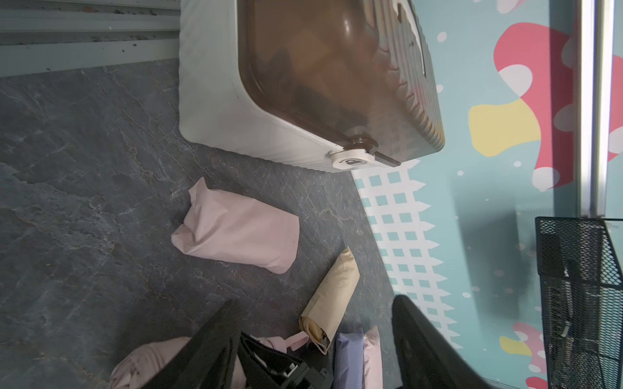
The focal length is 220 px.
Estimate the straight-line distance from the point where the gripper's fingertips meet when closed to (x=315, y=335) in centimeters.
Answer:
28.8

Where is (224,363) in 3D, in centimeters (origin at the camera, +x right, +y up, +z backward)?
(-3.5, -6.3, -8.4)

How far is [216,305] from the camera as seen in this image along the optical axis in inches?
9.80

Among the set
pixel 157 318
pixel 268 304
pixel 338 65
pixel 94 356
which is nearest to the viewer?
pixel 338 65

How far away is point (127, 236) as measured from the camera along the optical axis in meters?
0.194

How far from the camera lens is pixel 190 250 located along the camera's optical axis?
200mm

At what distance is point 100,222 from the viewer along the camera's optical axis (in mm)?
181

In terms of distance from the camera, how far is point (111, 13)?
0.735 ft

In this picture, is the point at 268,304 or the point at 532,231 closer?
the point at 268,304

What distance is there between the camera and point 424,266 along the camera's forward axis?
0.655 meters

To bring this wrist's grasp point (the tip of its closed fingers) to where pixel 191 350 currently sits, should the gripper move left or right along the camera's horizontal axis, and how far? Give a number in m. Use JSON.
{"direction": "left", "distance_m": 0.038}

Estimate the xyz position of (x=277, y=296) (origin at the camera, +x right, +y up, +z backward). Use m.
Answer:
(-0.055, -0.148, -0.320)

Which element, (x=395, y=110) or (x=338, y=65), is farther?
(x=395, y=110)

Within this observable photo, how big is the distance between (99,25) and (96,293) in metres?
0.235

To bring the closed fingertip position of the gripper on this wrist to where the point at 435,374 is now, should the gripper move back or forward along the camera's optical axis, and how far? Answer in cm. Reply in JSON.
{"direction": "back", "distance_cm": 3.6}

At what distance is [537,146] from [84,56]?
65.8 centimetres

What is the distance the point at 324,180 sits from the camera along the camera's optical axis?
0.460 m

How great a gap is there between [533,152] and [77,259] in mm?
662

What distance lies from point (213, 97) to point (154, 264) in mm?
158

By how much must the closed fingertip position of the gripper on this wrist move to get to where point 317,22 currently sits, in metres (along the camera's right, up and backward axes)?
(0.002, 0.135, -0.023)

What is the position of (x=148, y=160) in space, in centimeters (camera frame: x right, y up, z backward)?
(-16.3, 2.6, -21.4)

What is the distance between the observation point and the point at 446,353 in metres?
0.061

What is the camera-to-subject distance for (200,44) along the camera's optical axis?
0.200 meters

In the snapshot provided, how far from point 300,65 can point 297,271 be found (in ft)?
0.989

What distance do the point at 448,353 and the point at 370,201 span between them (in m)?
0.584

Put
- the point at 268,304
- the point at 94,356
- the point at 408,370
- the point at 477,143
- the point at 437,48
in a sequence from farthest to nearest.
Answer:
the point at 477,143, the point at 437,48, the point at 268,304, the point at 94,356, the point at 408,370
